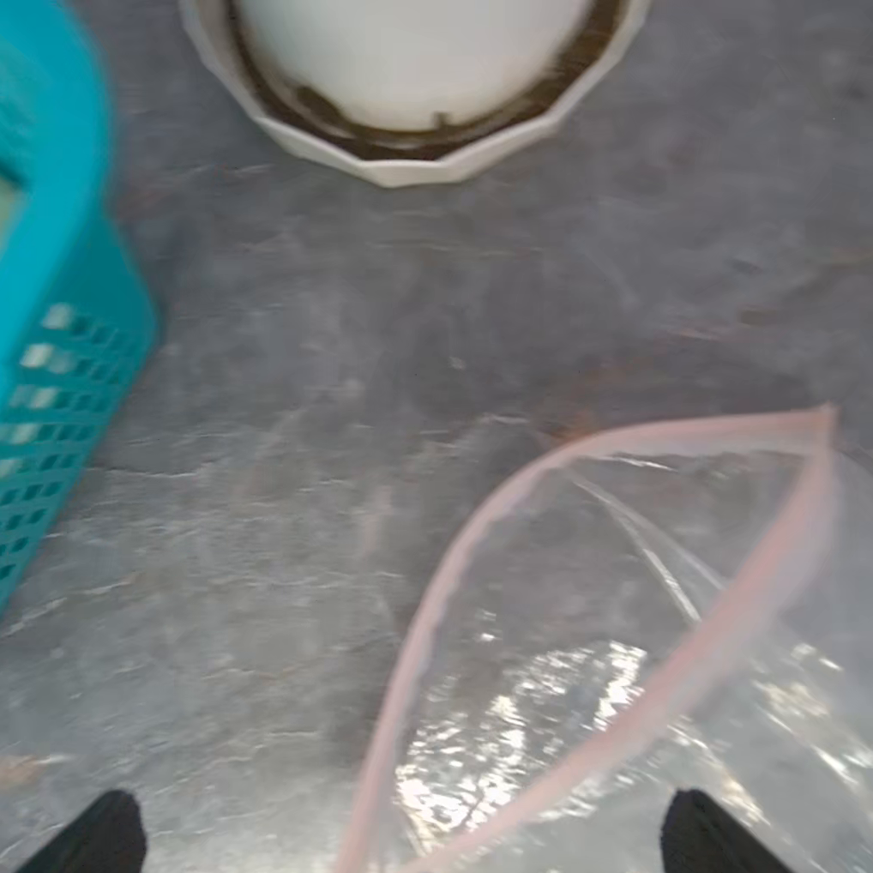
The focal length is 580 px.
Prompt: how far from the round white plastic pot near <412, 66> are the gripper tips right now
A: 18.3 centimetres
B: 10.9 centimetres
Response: A

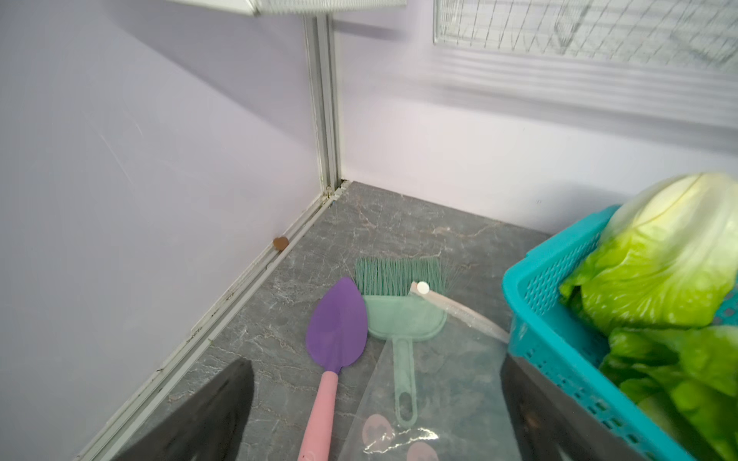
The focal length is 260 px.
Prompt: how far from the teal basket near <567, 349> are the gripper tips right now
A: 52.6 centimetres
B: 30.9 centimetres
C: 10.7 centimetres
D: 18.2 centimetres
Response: D

